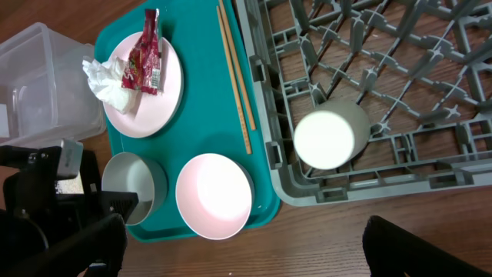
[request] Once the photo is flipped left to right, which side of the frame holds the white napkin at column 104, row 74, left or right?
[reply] right
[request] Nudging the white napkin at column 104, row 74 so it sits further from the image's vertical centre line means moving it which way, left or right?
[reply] left
